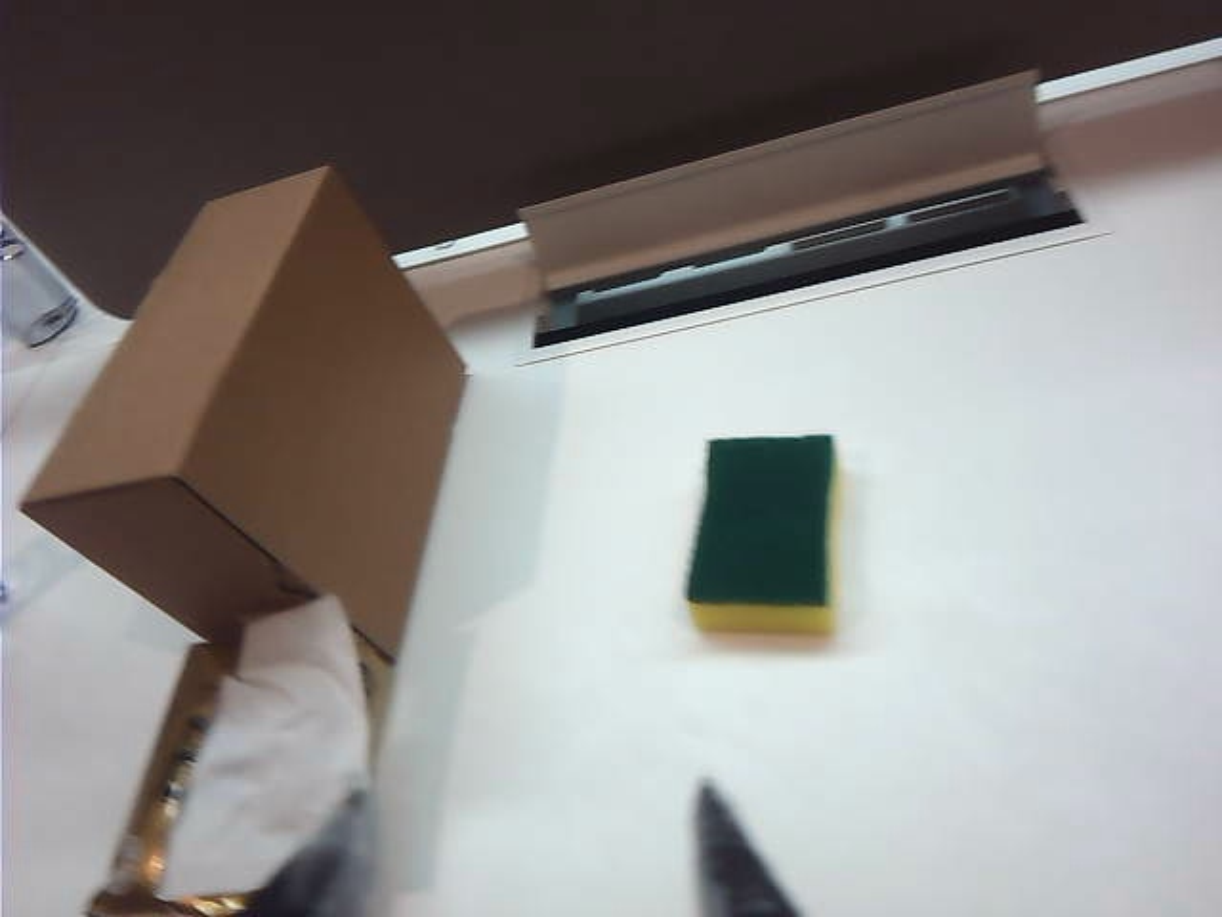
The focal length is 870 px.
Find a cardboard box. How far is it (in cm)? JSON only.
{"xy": [249, 459], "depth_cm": 40.3}
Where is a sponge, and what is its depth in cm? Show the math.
Location: (757, 577)
Edges: (697, 534), (827, 534)
Apparent size = 827 - 697 = 130 px
Real size: about 6.5 cm
Distance from the camera = focal length * real size / apparent size = 870 * 6.5 / 130 = 43.5 cm
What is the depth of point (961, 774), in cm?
36.3
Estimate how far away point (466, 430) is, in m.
0.599
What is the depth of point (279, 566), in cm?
41.0
